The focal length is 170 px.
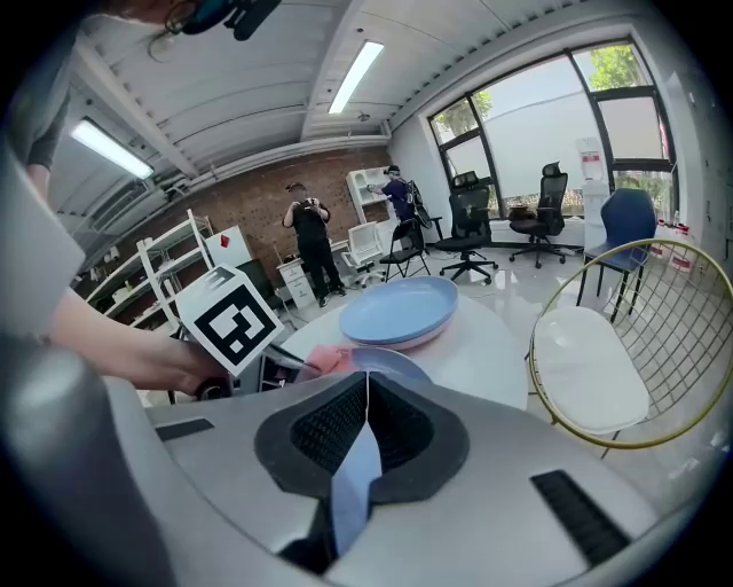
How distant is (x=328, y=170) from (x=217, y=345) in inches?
140.43

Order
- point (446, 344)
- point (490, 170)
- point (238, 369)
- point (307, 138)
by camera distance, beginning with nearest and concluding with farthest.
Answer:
1. point (238, 369)
2. point (446, 344)
3. point (490, 170)
4. point (307, 138)

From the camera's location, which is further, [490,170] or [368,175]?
[368,175]

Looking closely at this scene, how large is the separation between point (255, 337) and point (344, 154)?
381.6cm

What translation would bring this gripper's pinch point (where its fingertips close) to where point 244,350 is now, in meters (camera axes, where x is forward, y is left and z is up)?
(0.019, 0.100, -0.002)

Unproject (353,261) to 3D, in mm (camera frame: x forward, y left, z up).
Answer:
(2436, 225, 349)

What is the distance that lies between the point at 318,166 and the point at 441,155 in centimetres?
225.1

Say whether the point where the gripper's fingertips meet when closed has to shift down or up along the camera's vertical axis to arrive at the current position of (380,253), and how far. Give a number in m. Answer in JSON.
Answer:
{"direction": "up", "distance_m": 0.532}

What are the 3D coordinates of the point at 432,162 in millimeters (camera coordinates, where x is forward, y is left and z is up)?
(2581, -1115, 2193)

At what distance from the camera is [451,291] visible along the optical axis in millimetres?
314

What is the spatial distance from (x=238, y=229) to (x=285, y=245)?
877 mm

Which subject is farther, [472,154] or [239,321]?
[472,154]

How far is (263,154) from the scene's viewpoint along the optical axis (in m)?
2.015

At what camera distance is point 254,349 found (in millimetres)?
133

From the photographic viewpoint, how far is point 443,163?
263.1 centimetres

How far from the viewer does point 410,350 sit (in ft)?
0.866

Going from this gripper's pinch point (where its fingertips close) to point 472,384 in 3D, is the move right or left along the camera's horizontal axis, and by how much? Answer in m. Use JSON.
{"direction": "right", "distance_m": 0.129}

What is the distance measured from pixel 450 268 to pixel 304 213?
192.0 centimetres

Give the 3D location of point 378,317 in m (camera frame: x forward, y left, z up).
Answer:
(0.379, -0.021, -0.068)

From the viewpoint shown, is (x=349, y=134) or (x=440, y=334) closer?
(x=440, y=334)

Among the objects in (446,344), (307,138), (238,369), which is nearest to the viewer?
(238,369)

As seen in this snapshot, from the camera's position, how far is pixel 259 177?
7.726ft

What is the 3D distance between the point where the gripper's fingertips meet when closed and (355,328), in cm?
23.6

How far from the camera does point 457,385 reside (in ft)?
0.586

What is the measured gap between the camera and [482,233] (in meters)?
1.719

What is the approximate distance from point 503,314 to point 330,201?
3.113 m

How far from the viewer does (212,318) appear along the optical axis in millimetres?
108
